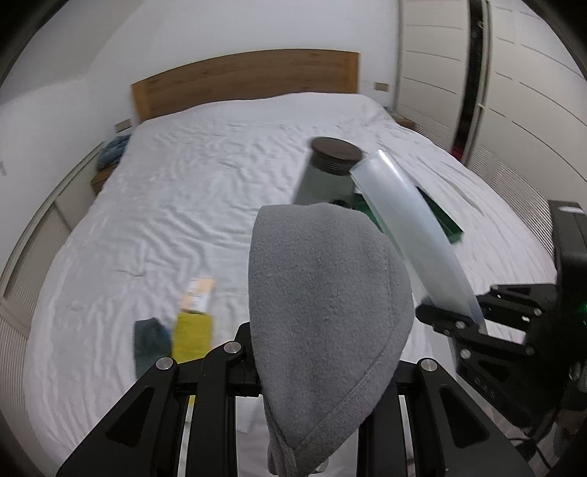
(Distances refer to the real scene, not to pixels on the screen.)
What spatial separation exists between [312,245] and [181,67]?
1.830m

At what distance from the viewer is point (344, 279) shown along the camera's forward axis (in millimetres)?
70

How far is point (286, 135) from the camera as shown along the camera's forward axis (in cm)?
91.7

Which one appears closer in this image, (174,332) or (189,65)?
(174,332)

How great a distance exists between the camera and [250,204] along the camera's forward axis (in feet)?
1.848

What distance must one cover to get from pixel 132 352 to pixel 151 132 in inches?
49.61

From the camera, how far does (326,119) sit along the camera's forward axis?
1091 millimetres

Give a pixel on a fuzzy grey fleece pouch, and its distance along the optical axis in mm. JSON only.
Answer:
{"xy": [327, 305], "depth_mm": 66}

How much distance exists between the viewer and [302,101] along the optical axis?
3.893 feet

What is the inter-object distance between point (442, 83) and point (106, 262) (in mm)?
2270

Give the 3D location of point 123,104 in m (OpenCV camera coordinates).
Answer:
(-1.336, -1.123, 1.128)

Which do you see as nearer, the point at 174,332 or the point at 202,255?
the point at 174,332

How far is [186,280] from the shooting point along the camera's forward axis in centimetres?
41.0

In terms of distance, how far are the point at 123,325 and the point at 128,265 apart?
15.9cm

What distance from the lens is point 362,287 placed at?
68mm

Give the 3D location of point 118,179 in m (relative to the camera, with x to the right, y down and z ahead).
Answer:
(-0.790, -0.307, 0.764)

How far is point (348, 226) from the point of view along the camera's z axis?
81 mm

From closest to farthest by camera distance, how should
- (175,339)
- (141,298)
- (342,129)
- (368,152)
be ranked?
(175,339)
(141,298)
(368,152)
(342,129)
